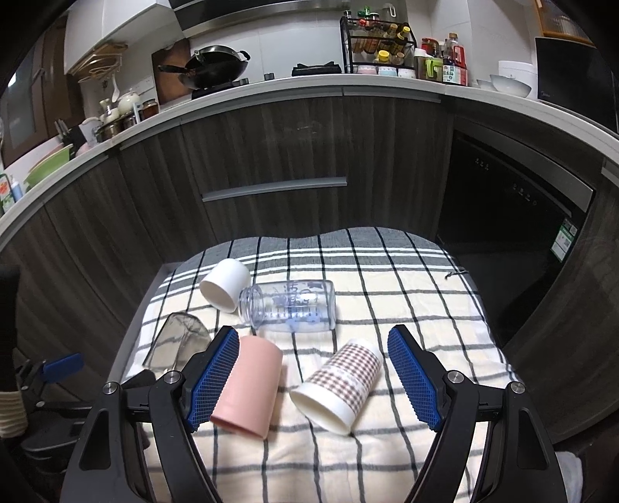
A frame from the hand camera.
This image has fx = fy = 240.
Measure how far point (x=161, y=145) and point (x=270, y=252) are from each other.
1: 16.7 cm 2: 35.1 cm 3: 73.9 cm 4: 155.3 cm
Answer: 3
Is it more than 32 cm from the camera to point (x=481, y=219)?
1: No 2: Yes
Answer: 2
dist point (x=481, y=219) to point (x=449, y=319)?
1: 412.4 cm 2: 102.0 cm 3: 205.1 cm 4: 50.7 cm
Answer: 4
